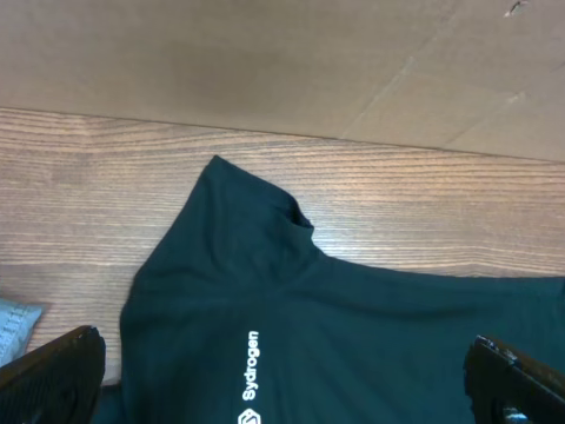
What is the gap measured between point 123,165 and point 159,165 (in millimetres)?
38

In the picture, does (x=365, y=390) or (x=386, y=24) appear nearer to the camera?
(x=386, y=24)

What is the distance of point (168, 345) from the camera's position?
37.3 centimetres

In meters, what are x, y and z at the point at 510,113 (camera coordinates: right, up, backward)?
(0.250, 0.108, -0.413)

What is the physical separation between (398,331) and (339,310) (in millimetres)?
73

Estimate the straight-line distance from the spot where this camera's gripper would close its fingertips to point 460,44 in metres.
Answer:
0.303

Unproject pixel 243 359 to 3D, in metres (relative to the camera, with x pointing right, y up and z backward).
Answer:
(-0.040, -0.148, -0.384)

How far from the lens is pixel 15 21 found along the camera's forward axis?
28.3cm

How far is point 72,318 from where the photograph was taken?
364 mm

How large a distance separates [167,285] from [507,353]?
1.156 feet

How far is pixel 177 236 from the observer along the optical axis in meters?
0.404

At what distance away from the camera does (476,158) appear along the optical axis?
520mm

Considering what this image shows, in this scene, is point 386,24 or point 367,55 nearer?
point 386,24

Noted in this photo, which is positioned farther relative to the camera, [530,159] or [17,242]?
[530,159]

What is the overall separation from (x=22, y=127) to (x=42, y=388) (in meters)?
0.423

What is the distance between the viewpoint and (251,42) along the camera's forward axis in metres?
0.304

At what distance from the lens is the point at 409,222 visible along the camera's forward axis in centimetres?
46.9

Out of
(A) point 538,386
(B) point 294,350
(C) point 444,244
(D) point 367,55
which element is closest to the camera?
(A) point 538,386

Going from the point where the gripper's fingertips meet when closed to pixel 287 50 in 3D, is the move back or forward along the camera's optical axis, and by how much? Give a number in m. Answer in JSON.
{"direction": "forward", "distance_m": 0.218}

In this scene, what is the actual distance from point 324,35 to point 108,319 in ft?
1.058

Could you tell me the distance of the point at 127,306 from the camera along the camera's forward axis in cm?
37.5

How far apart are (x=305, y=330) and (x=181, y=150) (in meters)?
0.242

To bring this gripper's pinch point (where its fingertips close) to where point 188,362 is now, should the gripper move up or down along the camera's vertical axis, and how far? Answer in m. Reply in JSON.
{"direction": "down", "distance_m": 0.112}

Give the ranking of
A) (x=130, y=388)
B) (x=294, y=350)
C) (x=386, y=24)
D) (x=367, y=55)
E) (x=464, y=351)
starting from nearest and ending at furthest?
(x=386, y=24), (x=367, y=55), (x=130, y=388), (x=294, y=350), (x=464, y=351)

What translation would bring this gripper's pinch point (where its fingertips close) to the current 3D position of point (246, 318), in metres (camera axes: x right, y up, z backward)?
(-0.037, -0.076, -0.300)

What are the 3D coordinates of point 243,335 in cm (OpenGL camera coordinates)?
(-4.0, -12.6, -39.0)

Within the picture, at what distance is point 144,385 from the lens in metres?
0.358
